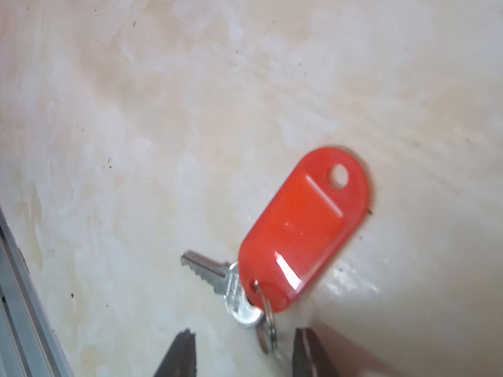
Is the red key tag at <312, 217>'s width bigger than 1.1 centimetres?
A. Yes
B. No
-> A.
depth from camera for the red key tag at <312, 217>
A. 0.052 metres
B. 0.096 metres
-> B.
